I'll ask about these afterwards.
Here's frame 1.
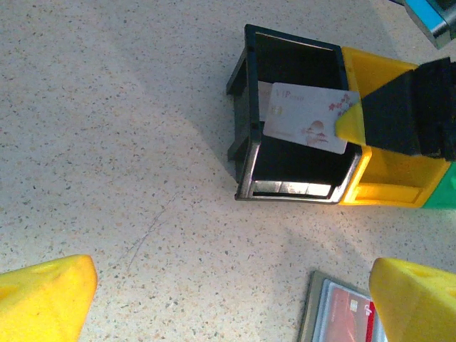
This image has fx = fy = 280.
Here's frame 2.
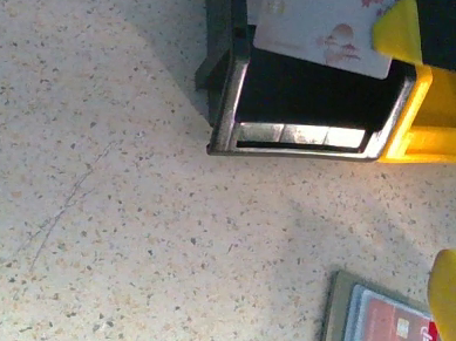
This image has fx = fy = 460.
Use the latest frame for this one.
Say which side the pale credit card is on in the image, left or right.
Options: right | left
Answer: right
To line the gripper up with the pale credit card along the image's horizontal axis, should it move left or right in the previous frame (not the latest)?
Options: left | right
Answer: right
